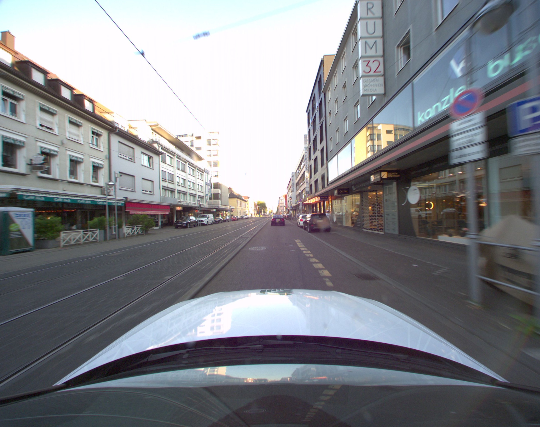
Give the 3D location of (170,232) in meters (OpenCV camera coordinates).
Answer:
(-11.69, 2.20, 22.83)

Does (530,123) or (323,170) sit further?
(323,170)

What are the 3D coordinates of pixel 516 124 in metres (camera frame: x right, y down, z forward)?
(3.04, -1.09, 2.53)

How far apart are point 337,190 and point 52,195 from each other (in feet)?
66.9

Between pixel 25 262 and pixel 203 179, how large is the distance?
4047cm

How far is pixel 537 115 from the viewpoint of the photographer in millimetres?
2424

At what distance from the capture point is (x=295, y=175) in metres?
65.6

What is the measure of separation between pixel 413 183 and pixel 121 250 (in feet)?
49.1

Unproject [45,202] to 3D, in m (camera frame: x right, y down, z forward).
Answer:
(-16.18, -0.67, 14.33)

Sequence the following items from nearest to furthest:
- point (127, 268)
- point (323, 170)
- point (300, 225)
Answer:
1. point (127, 268)
2. point (300, 225)
3. point (323, 170)

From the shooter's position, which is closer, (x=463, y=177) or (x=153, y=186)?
(x=463, y=177)

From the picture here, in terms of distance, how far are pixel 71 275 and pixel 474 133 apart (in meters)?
9.19

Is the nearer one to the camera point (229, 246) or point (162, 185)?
point (229, 246)

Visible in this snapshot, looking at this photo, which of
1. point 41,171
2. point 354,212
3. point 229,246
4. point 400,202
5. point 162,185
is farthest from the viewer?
point 162,185

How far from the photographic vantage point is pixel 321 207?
3073 cm

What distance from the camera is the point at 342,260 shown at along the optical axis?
21.4 ft

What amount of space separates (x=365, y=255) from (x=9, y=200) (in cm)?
2038

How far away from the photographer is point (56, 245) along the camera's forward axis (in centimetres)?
1202

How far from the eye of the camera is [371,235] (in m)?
12.1

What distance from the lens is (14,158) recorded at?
1616cm

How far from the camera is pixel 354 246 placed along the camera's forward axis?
29.6 ft

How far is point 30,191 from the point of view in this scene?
12.2 metres

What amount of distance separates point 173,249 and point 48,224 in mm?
9018
